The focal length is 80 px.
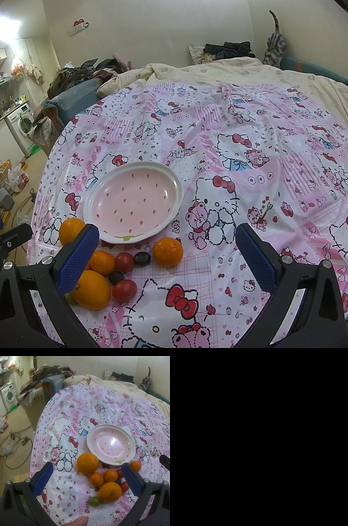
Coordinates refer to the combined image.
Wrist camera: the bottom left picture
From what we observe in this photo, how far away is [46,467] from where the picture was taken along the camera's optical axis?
89 mm

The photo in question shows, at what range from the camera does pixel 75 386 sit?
52.3 cm

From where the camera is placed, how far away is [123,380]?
1043 millimetres

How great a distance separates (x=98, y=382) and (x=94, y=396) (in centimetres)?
40.2

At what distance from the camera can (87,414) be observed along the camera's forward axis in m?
0.41

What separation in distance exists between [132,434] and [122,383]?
3.854 ft

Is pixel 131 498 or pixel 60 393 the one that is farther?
pixel 60 393

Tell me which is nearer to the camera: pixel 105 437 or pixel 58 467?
pixel 58 467

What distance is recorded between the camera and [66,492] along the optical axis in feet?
0.59

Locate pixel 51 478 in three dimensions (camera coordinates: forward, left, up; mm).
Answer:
(199, 98, -106)

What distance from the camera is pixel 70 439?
0.948ft

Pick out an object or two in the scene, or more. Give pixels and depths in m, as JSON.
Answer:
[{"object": "large round orange", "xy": [87, 463], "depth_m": 0.209}, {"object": "dark grape", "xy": [118, 482], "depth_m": 0.206}, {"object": "smooth pink-and-white cartoon-cat sheet", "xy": [67, 421], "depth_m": 0.345}, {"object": "small green fruit", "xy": [94, 501], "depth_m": 0.159}]

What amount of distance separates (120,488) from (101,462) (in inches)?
4.30

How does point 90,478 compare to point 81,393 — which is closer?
point 90,478

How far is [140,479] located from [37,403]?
2.680 ft

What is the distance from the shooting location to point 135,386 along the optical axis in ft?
3.01

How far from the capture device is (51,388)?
0.36 meters

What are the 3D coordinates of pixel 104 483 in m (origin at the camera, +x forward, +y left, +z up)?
(0.192, -0.053, -0.117)
